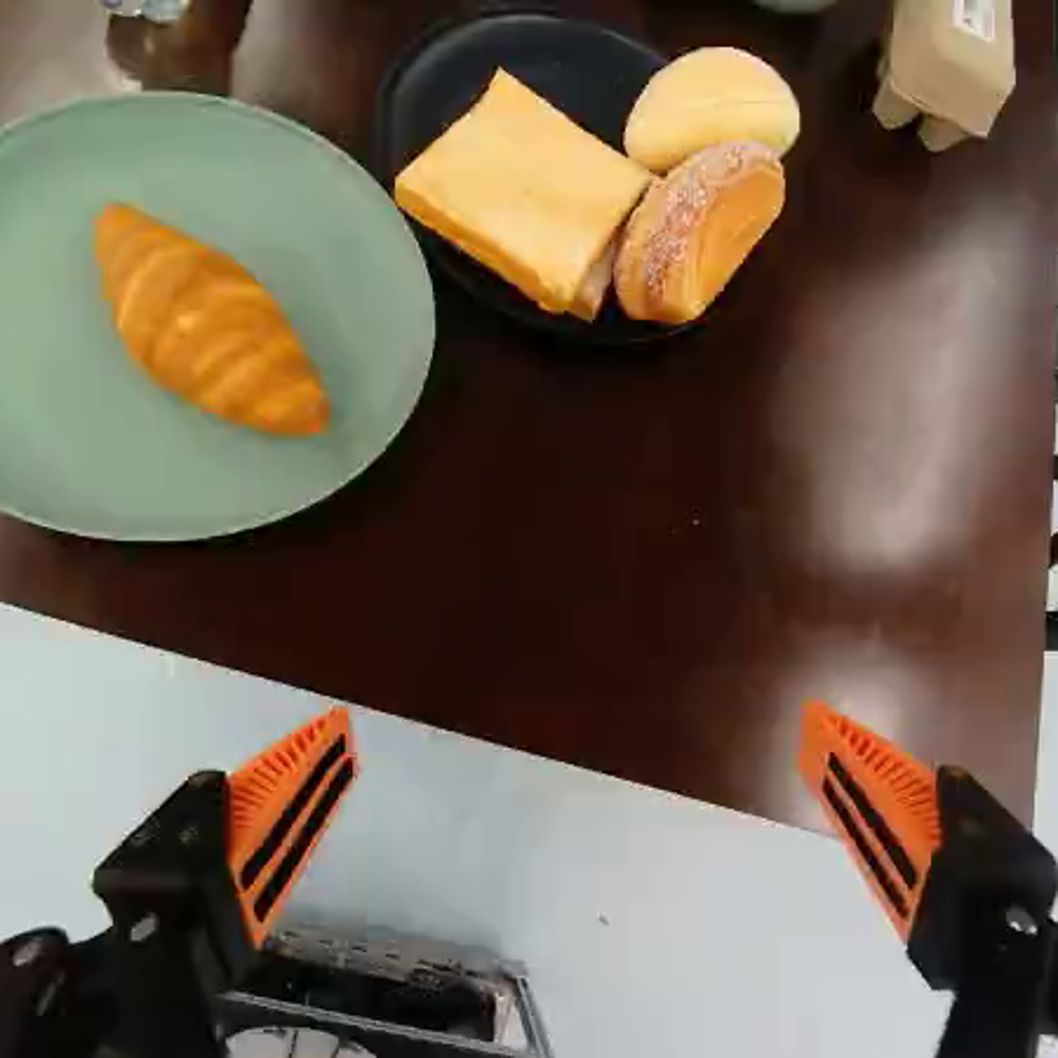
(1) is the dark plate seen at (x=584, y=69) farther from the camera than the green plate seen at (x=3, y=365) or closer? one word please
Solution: farther
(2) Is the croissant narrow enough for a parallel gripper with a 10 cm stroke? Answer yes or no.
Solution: Yes
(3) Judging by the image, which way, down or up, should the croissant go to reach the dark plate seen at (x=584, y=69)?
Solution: up
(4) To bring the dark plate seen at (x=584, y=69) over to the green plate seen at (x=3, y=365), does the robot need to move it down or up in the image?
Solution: down
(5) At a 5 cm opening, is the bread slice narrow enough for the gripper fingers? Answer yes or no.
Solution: No
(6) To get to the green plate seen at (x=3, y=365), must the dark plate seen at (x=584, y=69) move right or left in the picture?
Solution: left
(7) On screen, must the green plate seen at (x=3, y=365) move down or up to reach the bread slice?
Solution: up
